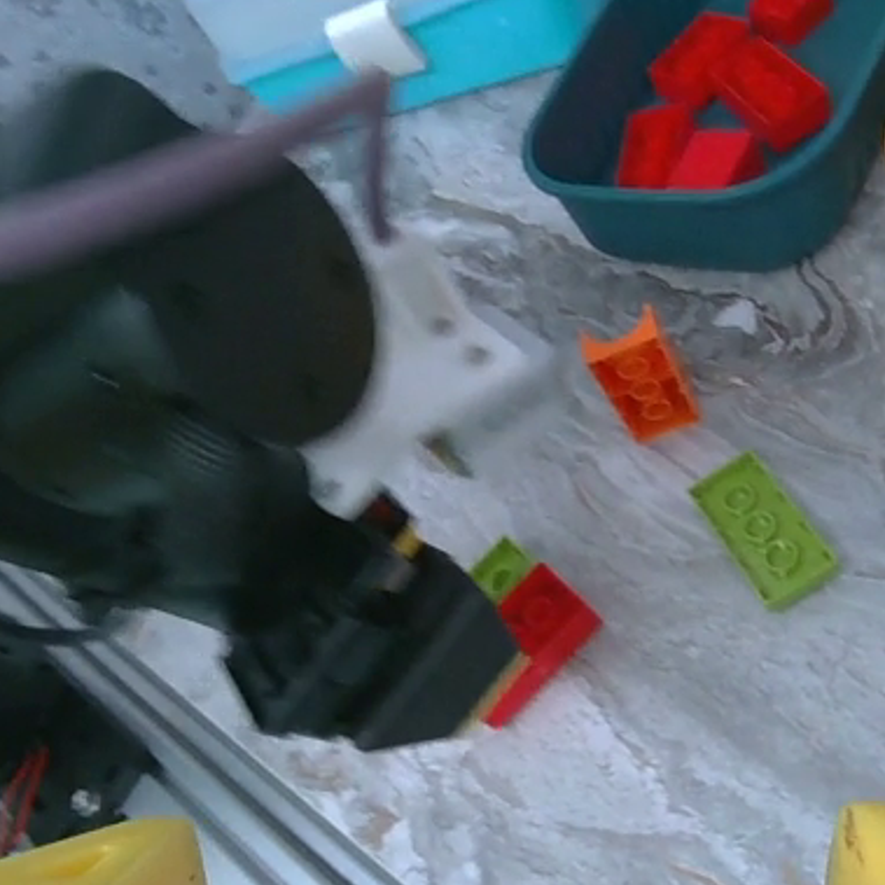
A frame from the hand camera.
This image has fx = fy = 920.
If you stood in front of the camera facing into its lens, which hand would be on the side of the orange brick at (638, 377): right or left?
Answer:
left
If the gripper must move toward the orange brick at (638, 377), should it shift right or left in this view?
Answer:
right
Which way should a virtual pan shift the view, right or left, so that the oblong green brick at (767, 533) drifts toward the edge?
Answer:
left
